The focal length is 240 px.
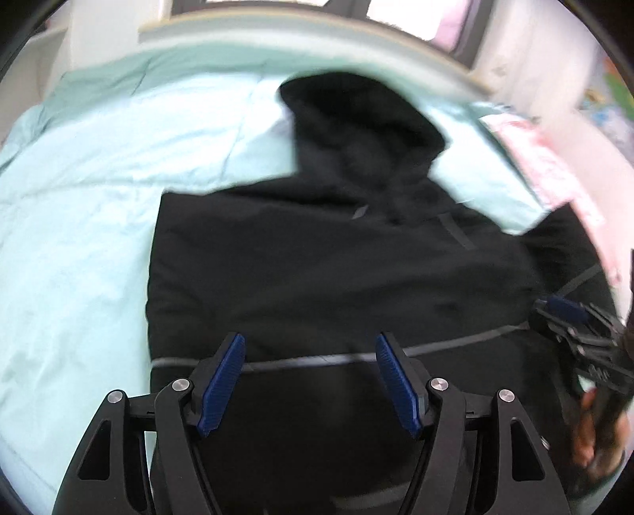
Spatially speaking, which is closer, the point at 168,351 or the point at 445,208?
the point at 168,351

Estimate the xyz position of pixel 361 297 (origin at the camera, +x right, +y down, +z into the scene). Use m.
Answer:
(0.032, 0.018, 0.164)

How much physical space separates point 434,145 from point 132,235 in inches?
16.05

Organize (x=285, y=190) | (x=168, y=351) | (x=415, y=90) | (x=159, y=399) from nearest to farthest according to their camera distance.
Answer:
(x=159, y=399)
(x=168, y=351)
(x=285, y=190)
(x=415, y=90)

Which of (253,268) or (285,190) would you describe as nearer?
(253,268)

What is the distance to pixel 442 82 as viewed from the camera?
0.579 meters

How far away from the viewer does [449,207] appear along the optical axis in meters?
0.257

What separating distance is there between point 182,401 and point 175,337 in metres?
0.076

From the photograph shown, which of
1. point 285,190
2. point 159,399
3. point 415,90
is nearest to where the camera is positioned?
point 159,399

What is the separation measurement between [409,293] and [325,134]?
0.706ft

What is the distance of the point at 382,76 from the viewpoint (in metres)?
0.519

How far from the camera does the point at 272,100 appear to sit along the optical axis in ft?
1.201

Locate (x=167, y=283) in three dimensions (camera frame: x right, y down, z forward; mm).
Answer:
(-97, 9, 143)

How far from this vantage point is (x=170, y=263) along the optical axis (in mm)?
151

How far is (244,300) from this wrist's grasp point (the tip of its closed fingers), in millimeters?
49

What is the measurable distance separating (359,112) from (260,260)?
0.937 ft

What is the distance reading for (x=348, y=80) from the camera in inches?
10.75

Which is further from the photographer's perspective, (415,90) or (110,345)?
(415,90)

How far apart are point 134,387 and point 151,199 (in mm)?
177

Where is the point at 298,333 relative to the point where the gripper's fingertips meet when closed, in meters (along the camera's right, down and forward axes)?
(-0.009, 0.002, 0.011)

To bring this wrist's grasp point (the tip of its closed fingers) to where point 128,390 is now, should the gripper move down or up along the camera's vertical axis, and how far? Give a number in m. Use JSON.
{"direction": "down", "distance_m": 0.048}

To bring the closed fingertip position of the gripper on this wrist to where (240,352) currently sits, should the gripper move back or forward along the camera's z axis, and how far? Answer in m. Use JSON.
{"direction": "back", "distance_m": 0.029}

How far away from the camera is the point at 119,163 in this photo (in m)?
0.213

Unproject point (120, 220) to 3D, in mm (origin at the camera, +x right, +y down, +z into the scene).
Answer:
(-188, -49, 182)

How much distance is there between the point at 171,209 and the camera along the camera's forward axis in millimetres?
168

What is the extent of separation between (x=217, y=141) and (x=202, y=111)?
96mm

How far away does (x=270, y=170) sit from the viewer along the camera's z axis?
259 millimetres
